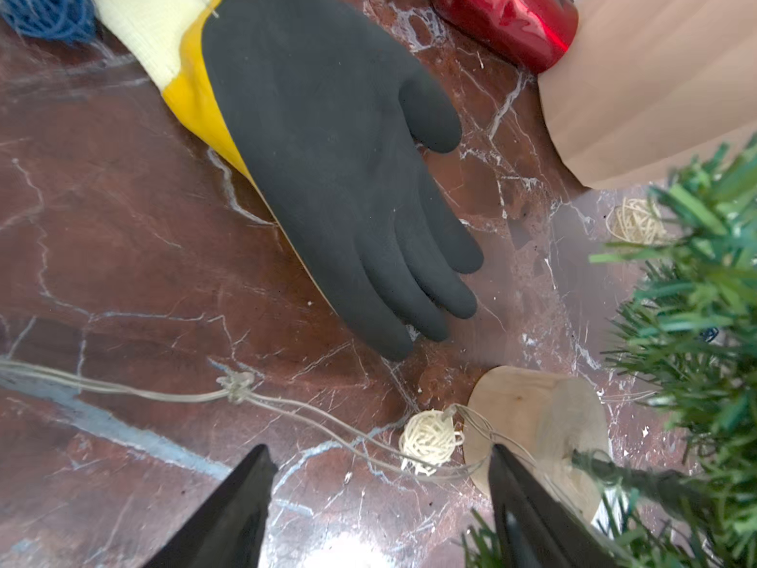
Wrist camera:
For the hand to aim right at the glove at (290, 81), up or down according to its camera?
Answer: Should be up.
The red bottle at (522, 20), left of the hand or right of it?
Answer: That's right.
In the wrist camera, up or down from the end effector centerline, how far is the red bottle at (522, 20)? I need it in millimetres.
Answer: Approximately 134 mm up.
Is the glove at (290, 81) located on the left relative to the gripper in this image? Write 1 for yes and 0 for no.
Answer: 1
Tell me the along-axis distance from the gripper's tips to the glove at (290, 81). I need it in millimetres.
Answer: Around 90 mm forward.
The red bottle at (522, 20): how far in front of the fingers, along the direction the hand points? I need it in millimetres.
Answer: The red bottle at (522, 20): 213 mm.
